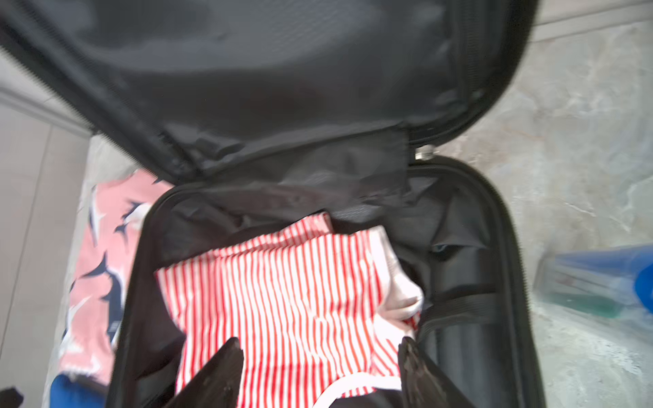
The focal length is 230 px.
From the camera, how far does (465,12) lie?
0.127 meters

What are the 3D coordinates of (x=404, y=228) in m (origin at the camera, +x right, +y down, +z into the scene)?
(0.097, 0.010, 0.248)

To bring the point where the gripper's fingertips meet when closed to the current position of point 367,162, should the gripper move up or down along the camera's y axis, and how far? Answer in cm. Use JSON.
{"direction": "up", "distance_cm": 9.6}

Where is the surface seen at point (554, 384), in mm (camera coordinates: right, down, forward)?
(236, 151, 223)

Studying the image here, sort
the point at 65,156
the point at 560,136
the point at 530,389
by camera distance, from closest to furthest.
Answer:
1. the point at 530,389
2. the point at 560,136
3. the point at 65,156

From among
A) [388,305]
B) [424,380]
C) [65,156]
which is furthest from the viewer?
[65,156]

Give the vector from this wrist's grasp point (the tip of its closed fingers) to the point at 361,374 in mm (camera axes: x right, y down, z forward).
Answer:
(47, 94, 133)

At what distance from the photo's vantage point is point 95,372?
14.77 inches

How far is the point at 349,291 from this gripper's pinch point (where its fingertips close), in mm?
160

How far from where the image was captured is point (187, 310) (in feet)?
0.904

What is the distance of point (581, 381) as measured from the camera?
0.218m

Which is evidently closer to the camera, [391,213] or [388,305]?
[388,305]

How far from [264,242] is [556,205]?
1.094 ft

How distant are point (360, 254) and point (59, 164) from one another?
0.715 metres

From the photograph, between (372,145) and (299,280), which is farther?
(299,280)

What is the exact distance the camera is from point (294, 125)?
210mm

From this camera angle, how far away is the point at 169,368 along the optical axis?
0.274 meters

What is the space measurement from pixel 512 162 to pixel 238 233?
35.4 cm

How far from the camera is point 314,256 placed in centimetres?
26.5

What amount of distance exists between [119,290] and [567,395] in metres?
0.600

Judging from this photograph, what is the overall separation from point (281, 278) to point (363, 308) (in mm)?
97

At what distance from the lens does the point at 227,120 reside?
227 millimetres

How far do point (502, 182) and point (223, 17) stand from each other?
0.309 m

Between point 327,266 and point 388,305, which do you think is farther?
point 327,266

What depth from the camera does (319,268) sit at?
0.260m

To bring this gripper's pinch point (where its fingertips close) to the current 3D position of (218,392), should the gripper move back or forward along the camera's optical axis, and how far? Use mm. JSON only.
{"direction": "back", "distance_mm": 23}

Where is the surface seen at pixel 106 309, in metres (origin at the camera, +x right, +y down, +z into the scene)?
(-0.361, 0.147, 0.396)
